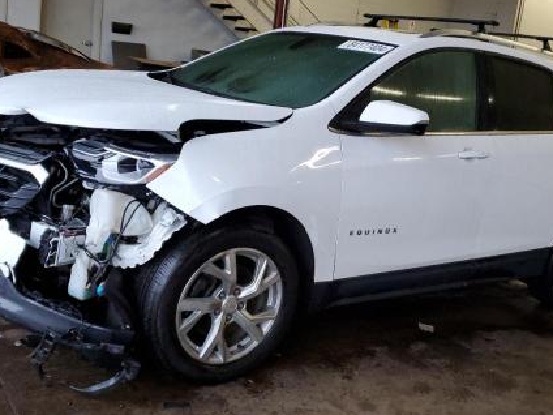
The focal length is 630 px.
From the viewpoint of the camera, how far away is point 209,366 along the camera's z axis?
2784mm

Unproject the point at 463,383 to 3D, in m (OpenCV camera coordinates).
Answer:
(0.94, 0.88, 3.20)

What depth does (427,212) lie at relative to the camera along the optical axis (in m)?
3.19

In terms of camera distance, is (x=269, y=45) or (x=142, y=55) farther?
(x=142, y=55)

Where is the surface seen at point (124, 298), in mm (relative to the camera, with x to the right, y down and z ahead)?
(-596, 355, 2532)

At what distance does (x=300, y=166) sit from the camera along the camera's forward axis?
2.73m

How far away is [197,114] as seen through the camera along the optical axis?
2598 mm

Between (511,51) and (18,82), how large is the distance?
272cm

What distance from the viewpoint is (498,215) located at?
3559 mm

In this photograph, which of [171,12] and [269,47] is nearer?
[269,47]

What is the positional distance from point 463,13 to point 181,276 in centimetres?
1694

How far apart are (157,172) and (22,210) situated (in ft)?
1.97

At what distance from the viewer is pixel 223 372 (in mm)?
2841

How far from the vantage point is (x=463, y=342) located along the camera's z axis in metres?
3.68

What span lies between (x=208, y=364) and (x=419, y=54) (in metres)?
1.86

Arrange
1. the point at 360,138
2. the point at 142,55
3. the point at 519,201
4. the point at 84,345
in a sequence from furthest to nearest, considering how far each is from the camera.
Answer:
the point at 142,55 > the point at 519,201 > the point at 360,138 > the point at 84,345

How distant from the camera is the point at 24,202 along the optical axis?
2.52m

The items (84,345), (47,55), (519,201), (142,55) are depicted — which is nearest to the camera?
(84,345)

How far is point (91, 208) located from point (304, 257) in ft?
3.14

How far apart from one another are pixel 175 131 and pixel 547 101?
2.46 m

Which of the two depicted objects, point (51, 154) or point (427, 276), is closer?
point (51, 154)

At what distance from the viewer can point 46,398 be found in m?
2.66

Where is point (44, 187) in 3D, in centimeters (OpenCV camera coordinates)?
(-91, -8, 252)
